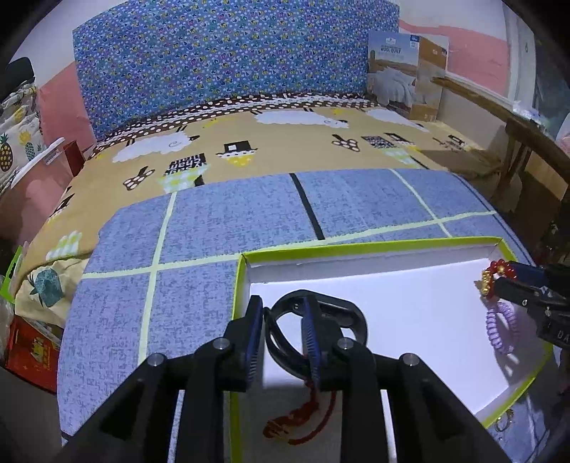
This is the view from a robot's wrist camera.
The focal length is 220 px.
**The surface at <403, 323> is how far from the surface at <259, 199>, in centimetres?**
The distance is about 18.8 cm.

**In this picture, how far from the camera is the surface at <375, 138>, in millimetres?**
Its depth is about 594 mm.

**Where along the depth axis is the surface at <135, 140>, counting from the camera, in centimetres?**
That's 68.3 cm.

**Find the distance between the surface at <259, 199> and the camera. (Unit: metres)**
I'd estimate 0.239 m.

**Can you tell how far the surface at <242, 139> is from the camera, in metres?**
Close to 0.569 m.

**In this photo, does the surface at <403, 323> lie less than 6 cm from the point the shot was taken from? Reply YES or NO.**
NO

